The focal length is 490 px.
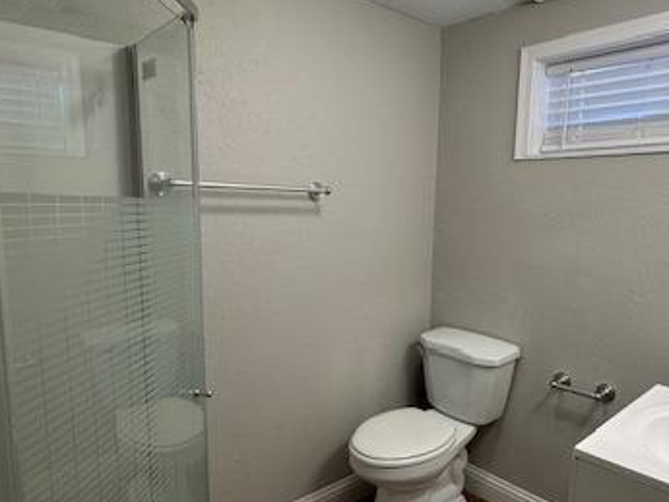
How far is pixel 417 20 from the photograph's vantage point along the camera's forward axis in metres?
2.12

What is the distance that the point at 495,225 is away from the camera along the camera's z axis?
2.03 meters

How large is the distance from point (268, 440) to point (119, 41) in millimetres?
1411

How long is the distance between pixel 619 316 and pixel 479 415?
67 centimetres

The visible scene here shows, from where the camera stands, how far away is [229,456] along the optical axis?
5.79ft

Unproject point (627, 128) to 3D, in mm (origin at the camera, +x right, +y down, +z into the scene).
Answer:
(1047, -429, 1704)

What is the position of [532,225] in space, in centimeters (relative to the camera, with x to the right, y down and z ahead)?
(79, -9, 190)

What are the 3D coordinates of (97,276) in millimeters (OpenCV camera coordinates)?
(-474, 55, 1014)

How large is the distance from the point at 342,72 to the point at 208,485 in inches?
61.3

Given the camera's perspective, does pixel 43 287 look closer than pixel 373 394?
Yes

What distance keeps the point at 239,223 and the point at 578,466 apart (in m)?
1.24

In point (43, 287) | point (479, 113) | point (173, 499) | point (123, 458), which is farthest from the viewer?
point (479, 113)

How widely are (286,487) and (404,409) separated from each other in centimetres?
57

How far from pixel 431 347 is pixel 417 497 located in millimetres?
594

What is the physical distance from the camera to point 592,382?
1.75 m

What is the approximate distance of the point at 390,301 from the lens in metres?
2.17

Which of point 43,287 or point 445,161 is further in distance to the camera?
point 445,161

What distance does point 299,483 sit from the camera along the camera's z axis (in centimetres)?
197

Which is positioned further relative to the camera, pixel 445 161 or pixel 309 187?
pixel 445 161

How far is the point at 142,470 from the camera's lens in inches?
46.4

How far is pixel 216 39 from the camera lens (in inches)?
63.7

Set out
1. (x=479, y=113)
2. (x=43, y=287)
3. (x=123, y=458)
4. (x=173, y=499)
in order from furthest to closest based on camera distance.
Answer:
1. (x=479, y=113)
2. (x=173, y=499)
3. (x=123, y=458)
4. (x=43, y=287)

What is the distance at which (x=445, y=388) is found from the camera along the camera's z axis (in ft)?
6.71
